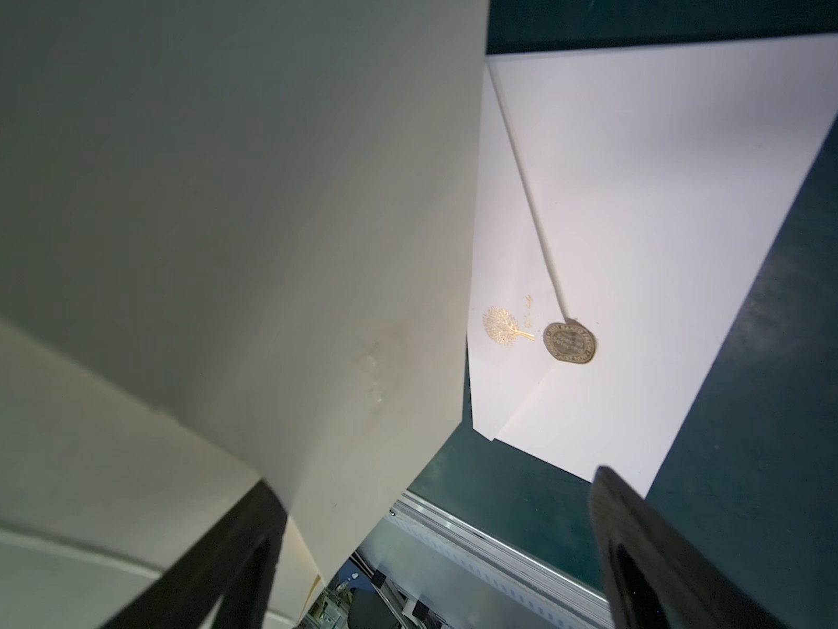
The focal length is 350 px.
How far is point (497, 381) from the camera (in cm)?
21.7
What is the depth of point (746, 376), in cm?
13.8
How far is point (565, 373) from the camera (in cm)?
18.5
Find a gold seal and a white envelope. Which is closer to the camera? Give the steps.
Gold seal: at (570, 342), depth: about 17.1 cm
White envelope: at (690, 217), depth: about 11.8 cm
Depths: 11.8 < 17.1
Answer: white envelope
